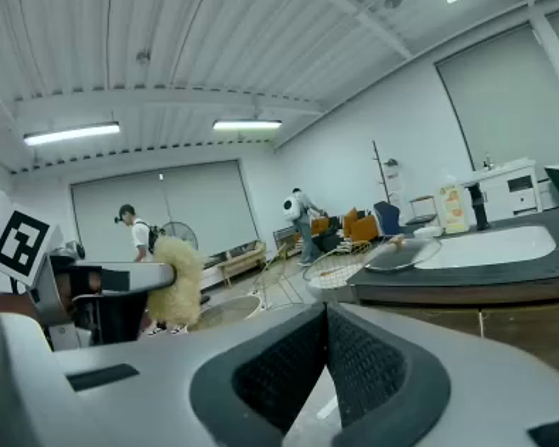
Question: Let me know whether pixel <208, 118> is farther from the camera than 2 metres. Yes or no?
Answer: yes

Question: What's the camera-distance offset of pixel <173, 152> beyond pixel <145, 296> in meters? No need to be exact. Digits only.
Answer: 3.9

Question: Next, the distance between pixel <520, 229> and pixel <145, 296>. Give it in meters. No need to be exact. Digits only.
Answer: 1.0

